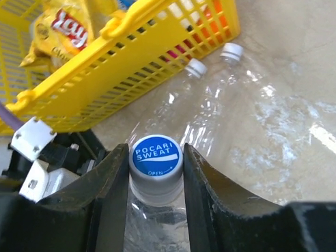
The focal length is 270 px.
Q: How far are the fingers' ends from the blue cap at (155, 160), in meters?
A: roughly 0.020 meters
